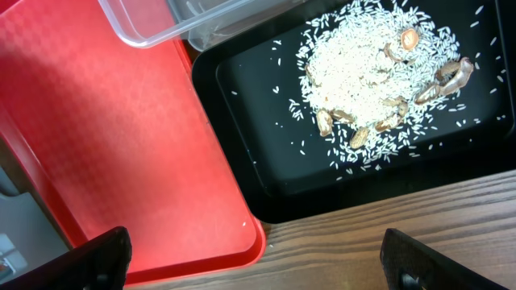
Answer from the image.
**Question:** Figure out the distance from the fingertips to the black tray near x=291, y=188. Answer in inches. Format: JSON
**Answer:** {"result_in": 8.3}

